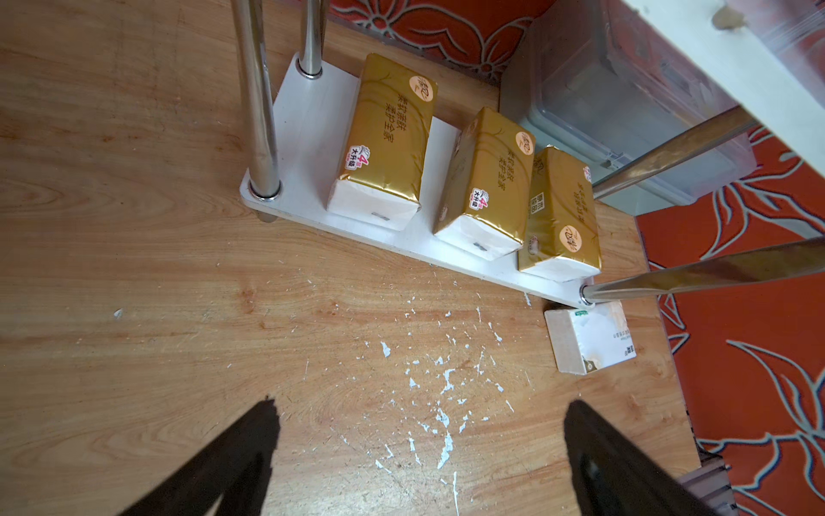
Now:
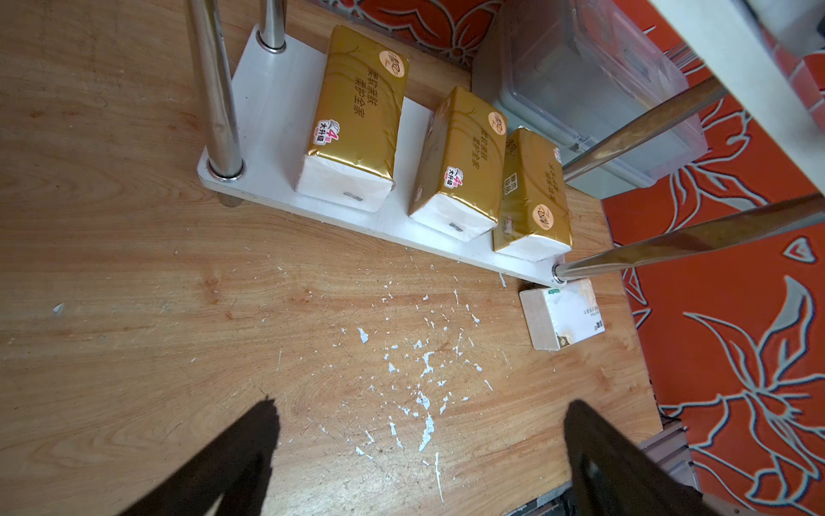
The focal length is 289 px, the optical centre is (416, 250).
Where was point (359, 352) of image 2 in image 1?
[381, 366]
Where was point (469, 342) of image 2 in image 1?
[490, 361]
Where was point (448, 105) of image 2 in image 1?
[475, 126]
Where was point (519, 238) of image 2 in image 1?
[545, 259]
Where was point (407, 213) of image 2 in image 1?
[432, 231]
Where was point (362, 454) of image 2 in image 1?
[381, 467]
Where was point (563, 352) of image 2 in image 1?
[589, 376]
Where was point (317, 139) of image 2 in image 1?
[349, 165]
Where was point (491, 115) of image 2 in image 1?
[519, 135]
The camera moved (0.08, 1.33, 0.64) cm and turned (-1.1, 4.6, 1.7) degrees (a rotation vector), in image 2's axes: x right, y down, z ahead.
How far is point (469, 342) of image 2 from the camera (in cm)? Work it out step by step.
Match in image 1: (490, 361)
Lens distortion: small
Without the rotation = (490, 361) rotated by (1.1, -4.6, -1.7) degrees = (468, 351)
Shift in y = 351 - 342 = 9 px, too small to triangulate
Estimated depth ≈ 42.5 cm
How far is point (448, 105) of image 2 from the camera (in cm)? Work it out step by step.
Match in image 1: (475, 126)
Lens distortion: small, but non-square pixels can throw off triangulation
Estimated depth ≈ 36.0 cm
